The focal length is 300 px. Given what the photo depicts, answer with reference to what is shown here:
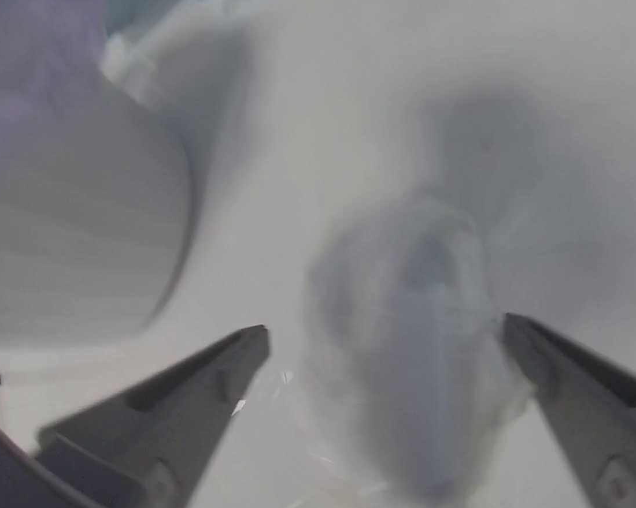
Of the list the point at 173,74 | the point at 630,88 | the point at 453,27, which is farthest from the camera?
the point at 173,74

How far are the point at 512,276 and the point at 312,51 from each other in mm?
181

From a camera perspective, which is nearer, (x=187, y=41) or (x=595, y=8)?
(x=595, y=8)

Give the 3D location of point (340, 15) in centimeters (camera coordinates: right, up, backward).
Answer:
(0.9, 16.5, -16.8)

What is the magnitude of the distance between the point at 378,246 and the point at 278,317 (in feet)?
0.197

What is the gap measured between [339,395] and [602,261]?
12.8 centimetres

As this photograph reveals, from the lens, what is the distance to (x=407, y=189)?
0.129m

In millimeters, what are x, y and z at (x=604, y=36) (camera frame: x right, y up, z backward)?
(159, 116, -88)

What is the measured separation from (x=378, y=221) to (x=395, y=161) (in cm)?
3.0

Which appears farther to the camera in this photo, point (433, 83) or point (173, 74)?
point (173, 74)

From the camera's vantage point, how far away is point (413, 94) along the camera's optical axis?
134 mm

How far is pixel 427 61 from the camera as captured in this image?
13.3cm

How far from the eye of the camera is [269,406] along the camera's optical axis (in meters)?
0.145

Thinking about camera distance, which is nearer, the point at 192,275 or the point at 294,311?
the point at 294,311

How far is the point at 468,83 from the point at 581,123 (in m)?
0.062

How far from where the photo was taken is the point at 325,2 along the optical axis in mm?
178

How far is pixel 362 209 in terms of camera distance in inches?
5.44

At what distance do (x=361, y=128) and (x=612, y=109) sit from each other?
0.134 meters

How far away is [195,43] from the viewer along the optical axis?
0.797 ft

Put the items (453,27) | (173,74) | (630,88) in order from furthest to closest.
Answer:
1. (173,74)
2. (453,27)
3. (630,88)

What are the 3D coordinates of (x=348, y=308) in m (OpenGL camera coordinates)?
(0.013, -0.024, -0.135)

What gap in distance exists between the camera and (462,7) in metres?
0.127

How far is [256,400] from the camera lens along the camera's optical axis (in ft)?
0.493
